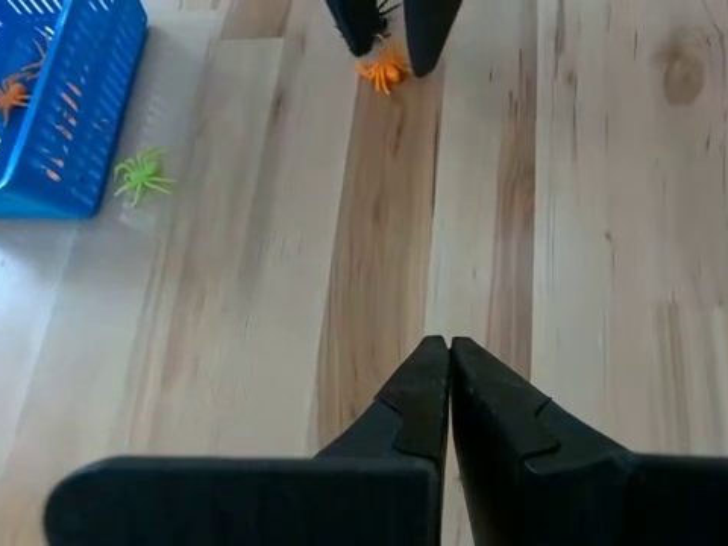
### Which of the two, the green spider at (141, 176) or point (677, 392), is further from the camera?
The green spider at (141, 176)

### Now find how far point (677, 392) is from the green spider at (141, 176). I need it in centimetres. Round it.
Approx. 26 cm

### Find the distance between point (478, 498) and the camera. I need it in centimetres. Round it.
Approx. 8 cm

